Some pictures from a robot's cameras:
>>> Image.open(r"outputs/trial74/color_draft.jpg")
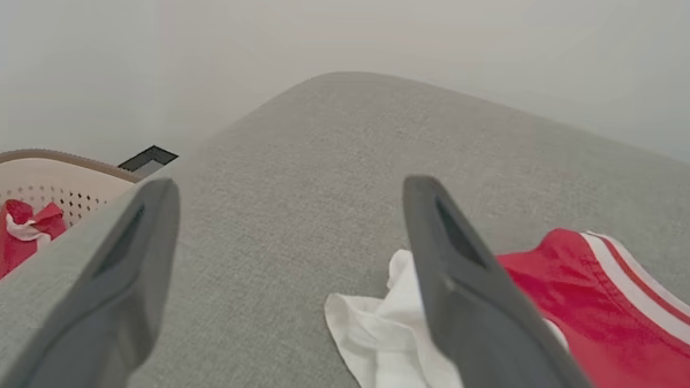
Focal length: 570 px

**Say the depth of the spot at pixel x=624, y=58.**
604 millimetres

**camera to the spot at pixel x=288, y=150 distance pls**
412 millimetres

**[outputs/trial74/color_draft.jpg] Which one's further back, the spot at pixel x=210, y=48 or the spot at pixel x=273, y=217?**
The spot at pixel x=210, y=48

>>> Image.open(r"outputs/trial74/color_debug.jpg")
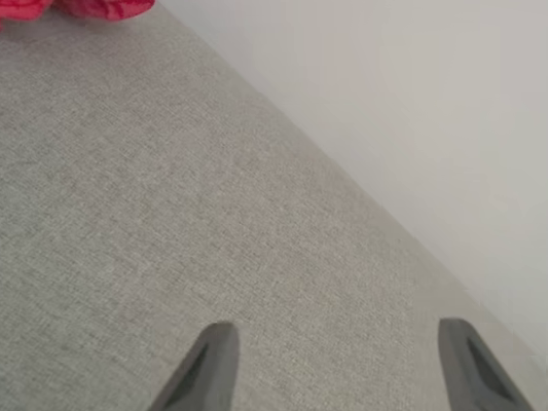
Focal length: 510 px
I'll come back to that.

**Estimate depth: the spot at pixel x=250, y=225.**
282 millimetres

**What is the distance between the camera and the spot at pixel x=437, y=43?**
509 millimetres

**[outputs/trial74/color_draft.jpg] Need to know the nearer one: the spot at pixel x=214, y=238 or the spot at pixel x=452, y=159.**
The spot at pixel x=214, y=238

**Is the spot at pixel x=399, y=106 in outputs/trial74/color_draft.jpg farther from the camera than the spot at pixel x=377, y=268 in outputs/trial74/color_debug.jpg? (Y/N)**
Y

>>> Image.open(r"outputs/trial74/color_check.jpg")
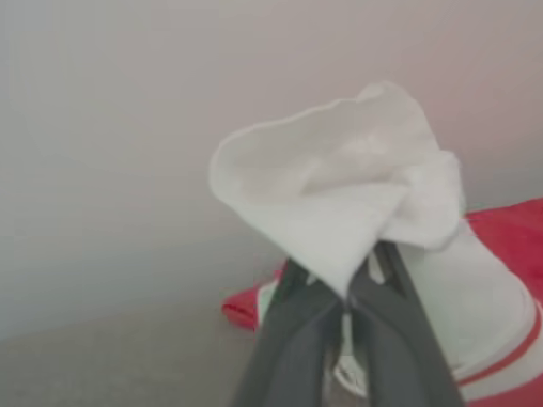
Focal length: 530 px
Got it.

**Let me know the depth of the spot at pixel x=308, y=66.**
338 millimetres

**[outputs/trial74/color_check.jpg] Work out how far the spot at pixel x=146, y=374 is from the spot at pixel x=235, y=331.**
53 millimetres

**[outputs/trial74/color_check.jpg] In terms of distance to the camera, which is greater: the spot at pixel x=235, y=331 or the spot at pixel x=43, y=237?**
The spot at pixel x=43, y=237

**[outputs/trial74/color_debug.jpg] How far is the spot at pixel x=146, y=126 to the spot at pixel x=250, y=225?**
75 millimetres

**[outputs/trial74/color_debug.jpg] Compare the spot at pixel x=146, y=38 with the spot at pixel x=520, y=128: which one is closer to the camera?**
The spot at pixel x=146, y=38

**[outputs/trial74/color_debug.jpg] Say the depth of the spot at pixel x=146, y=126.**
286 millimetres

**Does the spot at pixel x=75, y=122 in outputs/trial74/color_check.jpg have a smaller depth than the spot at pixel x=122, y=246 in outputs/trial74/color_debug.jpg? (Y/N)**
N

